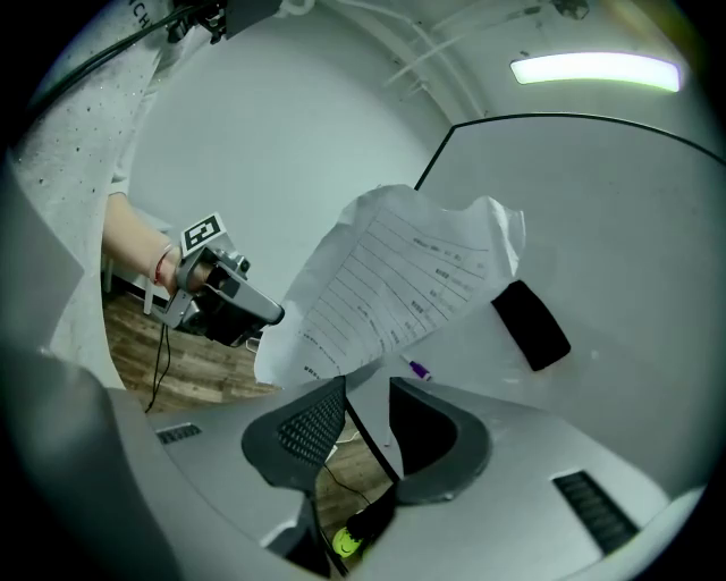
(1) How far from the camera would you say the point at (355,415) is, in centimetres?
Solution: Its depth is about 32.8 centimetres.
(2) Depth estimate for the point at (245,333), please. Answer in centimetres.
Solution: The point at (245,333) sits about 18.9 centimetres away.
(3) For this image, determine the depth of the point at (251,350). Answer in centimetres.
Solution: 143.2 centimetres, roughly.
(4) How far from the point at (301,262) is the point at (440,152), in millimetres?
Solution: Roughly 1449 millimetres.
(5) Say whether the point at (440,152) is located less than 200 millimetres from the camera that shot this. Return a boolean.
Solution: False
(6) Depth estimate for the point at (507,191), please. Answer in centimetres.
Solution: Close to 23.7 centimetres.
